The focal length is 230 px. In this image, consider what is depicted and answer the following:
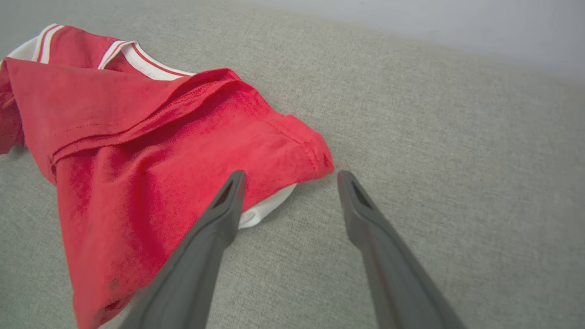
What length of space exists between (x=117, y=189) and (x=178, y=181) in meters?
0.037

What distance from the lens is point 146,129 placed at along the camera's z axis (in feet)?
0.582

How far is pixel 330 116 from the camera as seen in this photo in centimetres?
21.1

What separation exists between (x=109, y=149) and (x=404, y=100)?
250 mm

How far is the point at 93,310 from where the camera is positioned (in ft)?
0.382

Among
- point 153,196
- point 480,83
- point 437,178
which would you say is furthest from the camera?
point 480,83

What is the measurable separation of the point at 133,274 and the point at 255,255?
0.251 ft

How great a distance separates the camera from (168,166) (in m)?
0.159

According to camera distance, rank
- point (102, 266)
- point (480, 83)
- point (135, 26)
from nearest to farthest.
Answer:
point (102, 266) < point (480, 83) < point (135, 26)

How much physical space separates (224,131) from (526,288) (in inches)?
9.93

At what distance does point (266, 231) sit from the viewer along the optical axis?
0.574 feet

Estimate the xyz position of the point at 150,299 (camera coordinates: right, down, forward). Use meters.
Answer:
(-0.035, 0.034, 0.055)

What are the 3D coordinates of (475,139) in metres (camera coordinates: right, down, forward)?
(0.161, -0.022, 0.198)

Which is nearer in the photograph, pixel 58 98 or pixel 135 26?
pixel 58 98

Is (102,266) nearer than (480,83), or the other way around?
(102,266)

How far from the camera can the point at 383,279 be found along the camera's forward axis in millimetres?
65

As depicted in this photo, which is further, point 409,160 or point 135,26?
point 135,26

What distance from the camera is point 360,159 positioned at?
0.192 m

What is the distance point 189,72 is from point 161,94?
2.35 inches

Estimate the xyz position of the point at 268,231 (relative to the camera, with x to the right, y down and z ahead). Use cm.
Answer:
(-1.8, 5.1, 17.5)

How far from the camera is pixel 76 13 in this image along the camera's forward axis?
31.4 cm

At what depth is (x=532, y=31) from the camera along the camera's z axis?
316 millimetres

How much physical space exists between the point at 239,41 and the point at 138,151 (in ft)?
0.558
